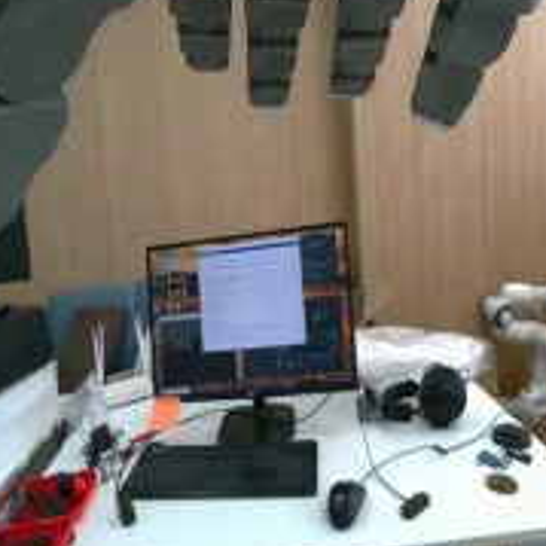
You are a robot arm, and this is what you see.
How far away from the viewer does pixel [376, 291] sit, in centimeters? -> 242.0cm.
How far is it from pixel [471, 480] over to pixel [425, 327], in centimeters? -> 187.7cm.
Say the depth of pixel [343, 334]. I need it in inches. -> 41.9in.
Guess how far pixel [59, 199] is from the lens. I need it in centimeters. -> 273.4cm.
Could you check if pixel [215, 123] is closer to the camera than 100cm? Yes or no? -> No.
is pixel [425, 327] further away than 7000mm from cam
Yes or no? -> No.
